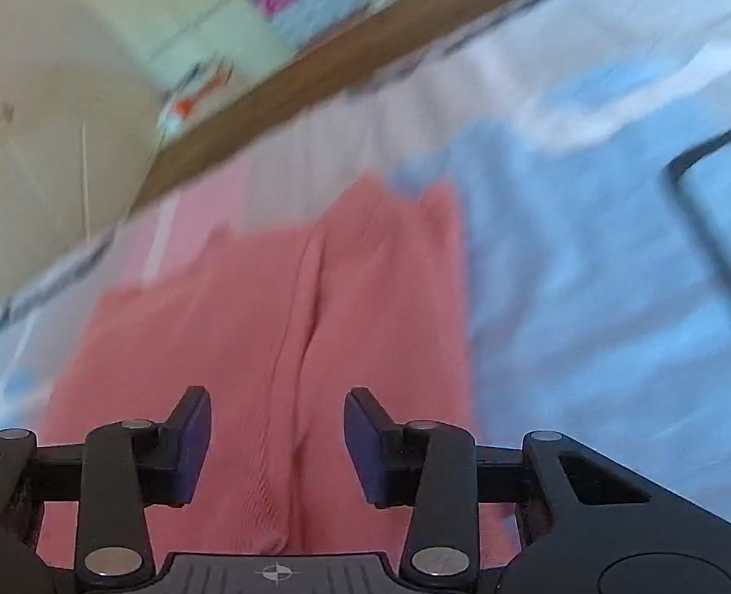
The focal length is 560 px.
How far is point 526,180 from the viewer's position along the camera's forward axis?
10.96 inches

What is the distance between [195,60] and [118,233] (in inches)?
83.44

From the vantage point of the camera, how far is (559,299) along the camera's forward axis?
0.740 feet

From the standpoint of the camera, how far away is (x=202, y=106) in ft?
7.379

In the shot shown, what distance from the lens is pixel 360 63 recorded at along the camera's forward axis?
153.6 centimetres

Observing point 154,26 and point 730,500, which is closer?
point 730,500

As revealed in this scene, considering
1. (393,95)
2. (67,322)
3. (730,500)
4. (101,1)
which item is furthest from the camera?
(101,1)

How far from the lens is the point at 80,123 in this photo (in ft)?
5.853

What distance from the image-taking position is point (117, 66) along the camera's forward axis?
2.146m

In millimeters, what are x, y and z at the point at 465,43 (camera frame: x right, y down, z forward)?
(85, -197, 407)

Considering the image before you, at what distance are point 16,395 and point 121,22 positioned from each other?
7.622ft

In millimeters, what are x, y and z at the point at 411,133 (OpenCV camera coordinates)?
(33, -110, 369)

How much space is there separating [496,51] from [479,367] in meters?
0.258

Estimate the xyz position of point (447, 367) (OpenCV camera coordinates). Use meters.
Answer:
(0.032, 0.027, 0.210)

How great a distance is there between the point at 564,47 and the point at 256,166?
0.280 metres

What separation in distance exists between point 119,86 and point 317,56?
93.7cm

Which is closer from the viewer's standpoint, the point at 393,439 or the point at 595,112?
the point at 393,439

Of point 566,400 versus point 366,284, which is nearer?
point 566,400

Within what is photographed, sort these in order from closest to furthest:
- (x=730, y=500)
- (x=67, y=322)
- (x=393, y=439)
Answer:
(x=393, y=439)
(x=730, y=500)
(x=67, y=322)

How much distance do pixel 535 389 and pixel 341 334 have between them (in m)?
0.079

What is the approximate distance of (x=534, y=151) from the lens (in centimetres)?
28.8

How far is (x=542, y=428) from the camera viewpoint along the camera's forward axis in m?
0.195

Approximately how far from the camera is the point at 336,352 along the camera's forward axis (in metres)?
0.217
